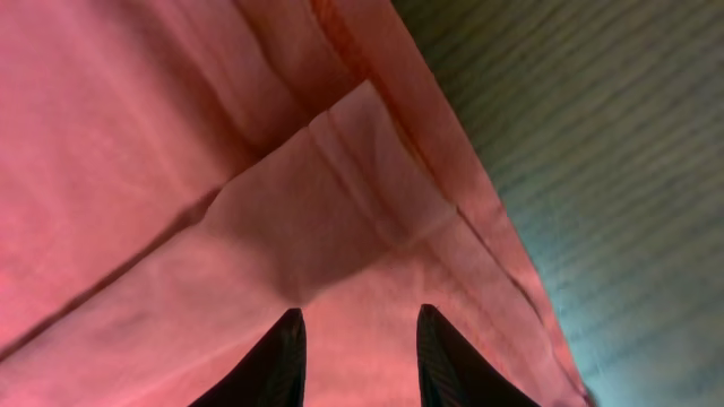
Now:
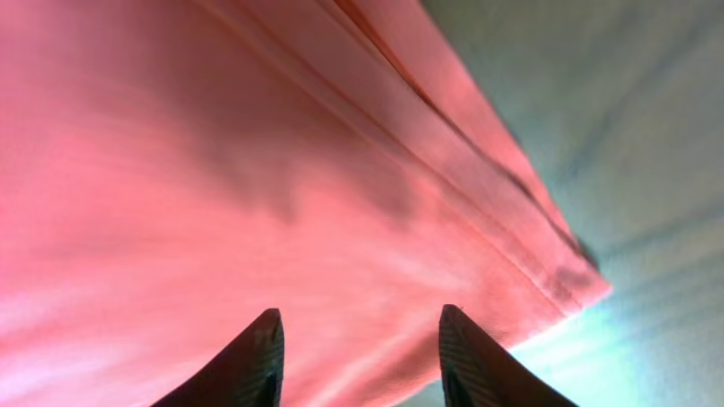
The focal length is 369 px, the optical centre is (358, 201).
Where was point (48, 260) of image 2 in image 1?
[170, 386]
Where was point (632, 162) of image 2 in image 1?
out of view
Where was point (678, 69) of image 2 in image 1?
out of view
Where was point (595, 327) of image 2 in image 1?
out of view
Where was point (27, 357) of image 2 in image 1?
out of view
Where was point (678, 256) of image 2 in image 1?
out of view
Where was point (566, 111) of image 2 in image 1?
[694, 332]
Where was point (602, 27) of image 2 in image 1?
out of view
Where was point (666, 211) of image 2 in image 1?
out of view
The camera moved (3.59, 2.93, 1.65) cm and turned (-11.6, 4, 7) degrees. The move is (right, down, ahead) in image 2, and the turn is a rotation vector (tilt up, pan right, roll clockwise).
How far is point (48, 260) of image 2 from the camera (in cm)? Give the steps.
In image 1: (170, 386)
Lens distortion: small
Corrected for the turn = (170, 386) rotated by (11.6, -4, -7) degrees = (172, 326)
Disparity in x = 172 − 48 = 124 px
Pixels from centre = 172 − 358 = -186 px
Depth = (focal length × move right − pixels from centre × move ahead) / disparity = (369 × 3.59 − (-186) × 1.65) / 124 = (1324.71 − (-306.9)) / 124 = 1631.61 / 124 = 13.2 cm
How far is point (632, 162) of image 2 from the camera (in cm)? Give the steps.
In image 1: out of view, so can't triangulate
Estimated depth ≈ 11.1 cm
